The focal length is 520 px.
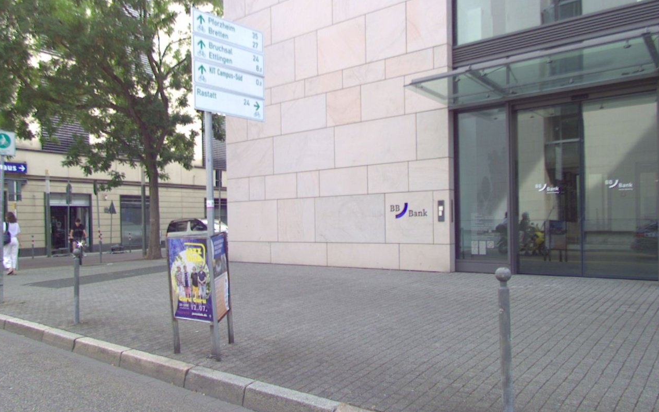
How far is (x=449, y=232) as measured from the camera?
436 inches

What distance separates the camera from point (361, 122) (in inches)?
483

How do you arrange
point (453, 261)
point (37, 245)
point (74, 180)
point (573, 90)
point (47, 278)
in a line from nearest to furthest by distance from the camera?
1. point (573, 90)
2. point (453, 261)
3. point (47, 278)
4. point (37, 245)
5. point (74, 180)

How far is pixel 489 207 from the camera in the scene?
28.9 m

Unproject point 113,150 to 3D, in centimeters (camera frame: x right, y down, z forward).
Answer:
(-794, -199, 1835)

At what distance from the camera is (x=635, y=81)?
9506mm

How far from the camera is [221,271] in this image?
213 inches

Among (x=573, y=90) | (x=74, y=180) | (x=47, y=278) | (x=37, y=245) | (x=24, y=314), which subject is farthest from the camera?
(x=74, y=180)

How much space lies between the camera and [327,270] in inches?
474

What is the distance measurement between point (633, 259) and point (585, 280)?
937 mm

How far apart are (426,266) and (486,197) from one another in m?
19.0

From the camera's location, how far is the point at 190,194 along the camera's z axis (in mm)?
36839

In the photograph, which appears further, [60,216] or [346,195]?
[60,216]

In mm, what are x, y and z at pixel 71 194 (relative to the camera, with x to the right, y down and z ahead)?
(-14898, -701, 28521)

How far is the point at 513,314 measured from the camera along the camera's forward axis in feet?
21.9

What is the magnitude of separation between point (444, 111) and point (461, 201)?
1893mm

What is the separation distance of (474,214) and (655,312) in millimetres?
4587

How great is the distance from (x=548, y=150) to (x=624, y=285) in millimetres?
11714

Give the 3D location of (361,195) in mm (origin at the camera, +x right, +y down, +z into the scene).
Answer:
(725, -242, 12260)

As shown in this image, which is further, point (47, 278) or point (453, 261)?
point (47, 278)

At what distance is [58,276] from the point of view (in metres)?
12.6

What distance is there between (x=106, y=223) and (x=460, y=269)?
25.5m

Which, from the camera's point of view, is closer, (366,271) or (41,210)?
(366,271)
